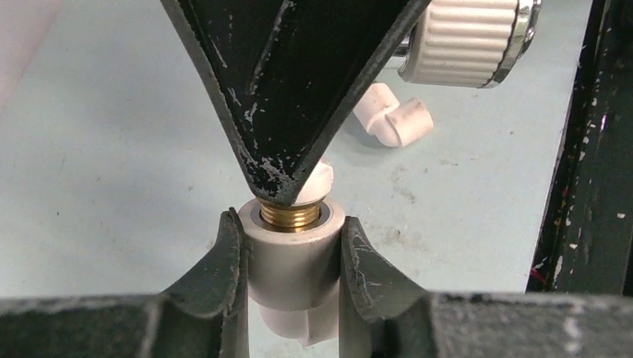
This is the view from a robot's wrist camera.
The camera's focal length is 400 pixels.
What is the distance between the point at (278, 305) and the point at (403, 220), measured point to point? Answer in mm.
Approximately 220 mm.
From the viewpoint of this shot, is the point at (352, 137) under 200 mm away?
No.
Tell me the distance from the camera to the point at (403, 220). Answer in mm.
Estimated at 335 mm.
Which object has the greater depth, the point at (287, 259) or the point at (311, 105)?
That's the point at (287, 259).
